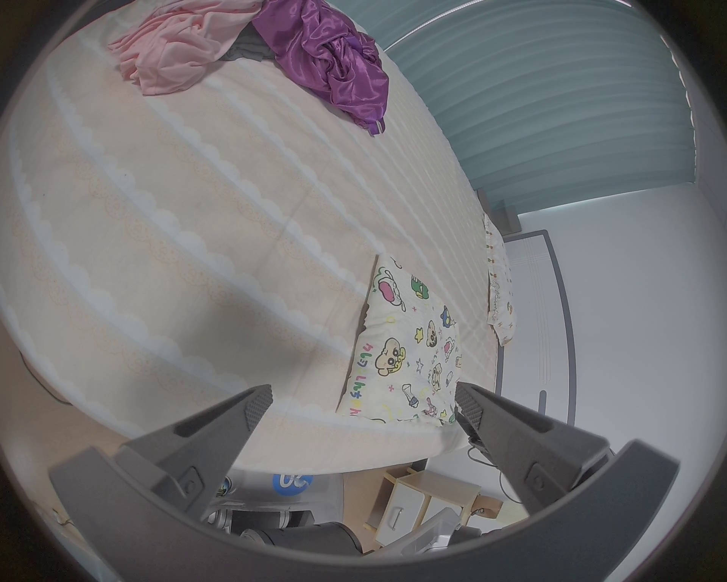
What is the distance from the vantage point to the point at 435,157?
0.62m

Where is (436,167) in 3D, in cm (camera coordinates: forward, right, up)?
(59.5, 26.0, 43.4)

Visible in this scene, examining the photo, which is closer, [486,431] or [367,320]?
[486,431]

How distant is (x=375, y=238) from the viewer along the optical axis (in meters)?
0.29

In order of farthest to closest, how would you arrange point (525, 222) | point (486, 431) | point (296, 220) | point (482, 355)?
point (525, 222) → point (482, 355) → point (296, 220) → point (486, 431)

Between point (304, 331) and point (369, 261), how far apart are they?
0.439 feet

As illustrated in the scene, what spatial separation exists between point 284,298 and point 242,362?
0.07 m

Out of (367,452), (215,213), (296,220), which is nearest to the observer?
(215,213)

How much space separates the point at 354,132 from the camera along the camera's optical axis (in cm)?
29.2

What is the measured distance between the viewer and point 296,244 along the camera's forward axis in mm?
194

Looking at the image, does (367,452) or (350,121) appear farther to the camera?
(350,121)

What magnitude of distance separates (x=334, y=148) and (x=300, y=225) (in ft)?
0.50

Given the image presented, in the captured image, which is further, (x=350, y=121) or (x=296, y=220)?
(x=350, y=121)

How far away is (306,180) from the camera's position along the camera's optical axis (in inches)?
8.33

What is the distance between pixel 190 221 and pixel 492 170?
1841mm

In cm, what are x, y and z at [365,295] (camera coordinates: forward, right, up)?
(25.5, 0.4, -0.6)

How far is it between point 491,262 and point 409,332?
3.202 feet

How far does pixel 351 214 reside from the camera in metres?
0.26

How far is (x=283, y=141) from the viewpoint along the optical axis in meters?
0.19

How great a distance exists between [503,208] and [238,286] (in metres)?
2.06

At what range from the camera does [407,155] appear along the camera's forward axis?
1.415 ft

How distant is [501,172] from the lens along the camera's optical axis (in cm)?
120.7

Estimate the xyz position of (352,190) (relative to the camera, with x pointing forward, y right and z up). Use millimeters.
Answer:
(266, -15, 146)
